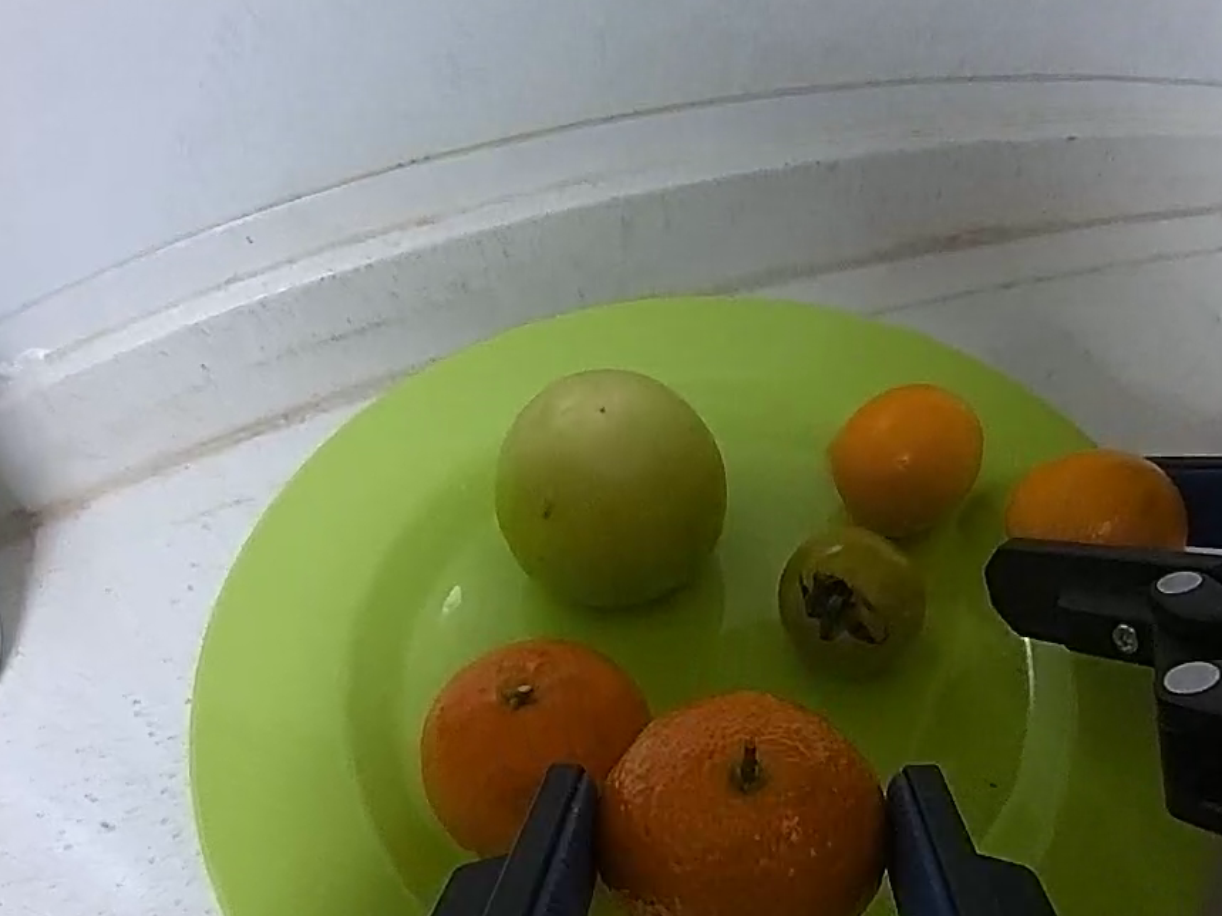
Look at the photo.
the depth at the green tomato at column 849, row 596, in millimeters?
The depth is 168 mm.
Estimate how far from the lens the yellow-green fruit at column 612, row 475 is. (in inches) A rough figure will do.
Looks like 7 in.
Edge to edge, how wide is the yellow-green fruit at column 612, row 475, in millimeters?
Around 48 mm across.
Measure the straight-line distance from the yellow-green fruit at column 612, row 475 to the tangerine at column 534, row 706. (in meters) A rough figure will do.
That's roughly 0.05 m.
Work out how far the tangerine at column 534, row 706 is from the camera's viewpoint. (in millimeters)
The tangerine at column 534, row 706 sits about 139 mm away.
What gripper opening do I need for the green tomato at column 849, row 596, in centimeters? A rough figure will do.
About 3 cm.
